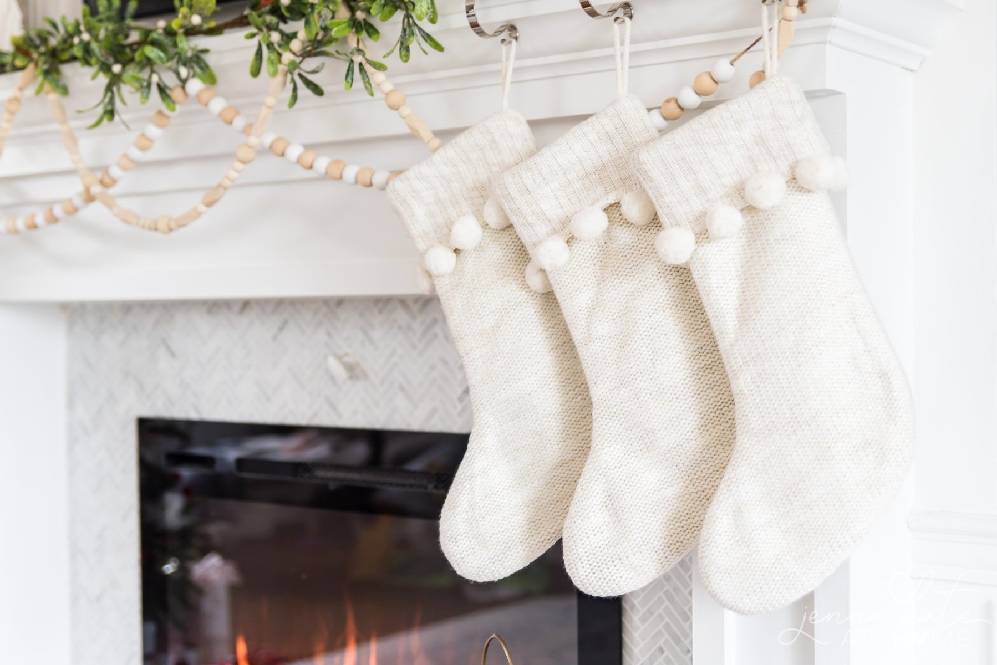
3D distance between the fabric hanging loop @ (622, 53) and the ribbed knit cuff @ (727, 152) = 0.21 meters.
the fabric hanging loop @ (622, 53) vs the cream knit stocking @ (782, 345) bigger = The cream knit stocking.
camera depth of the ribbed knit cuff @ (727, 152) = 1.28 meters.
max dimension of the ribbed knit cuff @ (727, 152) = 0.17 meters.
